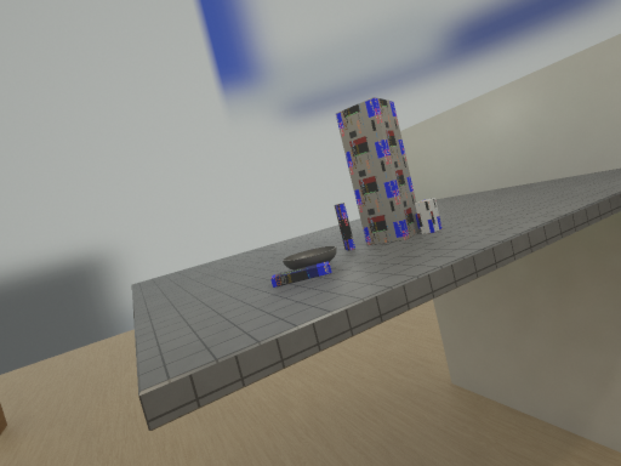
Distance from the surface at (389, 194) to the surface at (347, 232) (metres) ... 0.10
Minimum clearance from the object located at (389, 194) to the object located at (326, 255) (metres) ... 0.10
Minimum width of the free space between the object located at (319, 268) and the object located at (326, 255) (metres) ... 0.01
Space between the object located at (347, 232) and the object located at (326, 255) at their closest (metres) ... 0.07
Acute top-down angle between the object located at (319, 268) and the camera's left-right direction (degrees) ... 1
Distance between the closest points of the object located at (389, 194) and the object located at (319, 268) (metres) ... 0.17
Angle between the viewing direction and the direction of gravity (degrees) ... 86
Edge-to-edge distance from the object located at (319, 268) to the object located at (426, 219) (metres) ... 0.22
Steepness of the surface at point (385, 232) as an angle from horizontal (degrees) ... 90
